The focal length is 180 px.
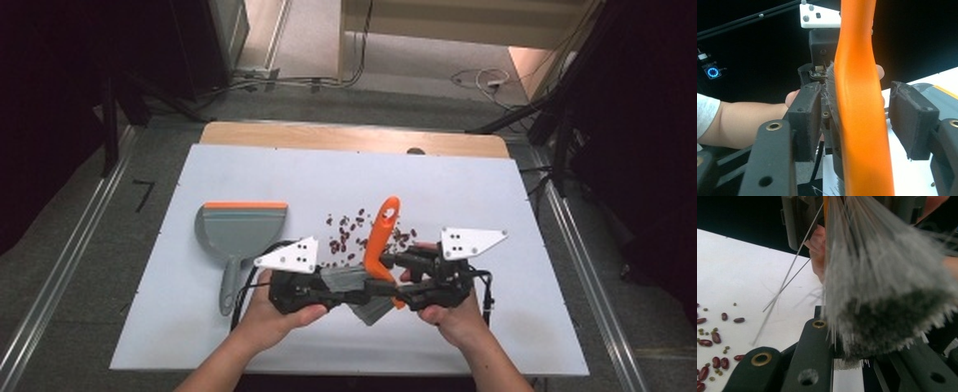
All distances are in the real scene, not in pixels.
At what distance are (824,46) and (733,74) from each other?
115.0cm

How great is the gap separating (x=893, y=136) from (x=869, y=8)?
0.31m

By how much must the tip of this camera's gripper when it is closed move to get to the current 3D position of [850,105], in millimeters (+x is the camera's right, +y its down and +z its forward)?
(-9, -3, -35)

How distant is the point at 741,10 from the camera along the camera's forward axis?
100.3 cm

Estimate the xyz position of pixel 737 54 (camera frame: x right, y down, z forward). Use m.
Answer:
(-0.535, -0.261, 1.106)

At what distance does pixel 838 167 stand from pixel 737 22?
44.51 inches

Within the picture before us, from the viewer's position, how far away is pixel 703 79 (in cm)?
117.1

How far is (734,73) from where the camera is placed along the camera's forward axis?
116.1cm

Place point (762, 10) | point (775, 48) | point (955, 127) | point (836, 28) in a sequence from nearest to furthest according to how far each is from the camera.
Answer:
1. point (955, 127)
2. point (836, 28)
3. point (762, 10)
4. point (775, 48)

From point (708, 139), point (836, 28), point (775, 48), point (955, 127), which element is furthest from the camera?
point (775, 48)

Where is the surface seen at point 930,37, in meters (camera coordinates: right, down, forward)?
(0.628, -0.365, 1.022)

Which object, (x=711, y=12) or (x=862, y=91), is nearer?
(x=862, y=91)

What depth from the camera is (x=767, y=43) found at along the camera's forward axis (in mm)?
1073

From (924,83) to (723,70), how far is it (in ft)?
3.76

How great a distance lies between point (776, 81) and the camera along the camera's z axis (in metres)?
1.19

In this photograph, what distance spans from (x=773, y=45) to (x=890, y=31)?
0.70 m

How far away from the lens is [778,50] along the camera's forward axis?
1.09 m

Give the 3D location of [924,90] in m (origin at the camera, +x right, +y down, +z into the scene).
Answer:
(0.248, -0.018, 0.429)

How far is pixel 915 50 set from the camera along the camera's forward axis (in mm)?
1056

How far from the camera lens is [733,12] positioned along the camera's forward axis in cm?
101.0

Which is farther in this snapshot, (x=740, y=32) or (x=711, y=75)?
(x=711, y=75)

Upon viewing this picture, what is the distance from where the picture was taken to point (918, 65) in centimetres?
109.5

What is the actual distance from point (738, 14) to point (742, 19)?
0.099 feet

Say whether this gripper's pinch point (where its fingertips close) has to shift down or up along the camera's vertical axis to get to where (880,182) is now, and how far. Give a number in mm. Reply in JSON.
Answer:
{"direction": "down", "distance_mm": 31}

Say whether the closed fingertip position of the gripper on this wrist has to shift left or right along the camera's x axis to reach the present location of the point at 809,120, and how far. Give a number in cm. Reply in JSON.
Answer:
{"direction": "left", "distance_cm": 2.6}

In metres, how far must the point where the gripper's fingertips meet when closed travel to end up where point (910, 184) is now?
0.21

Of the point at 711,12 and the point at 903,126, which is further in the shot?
the point at 711,12
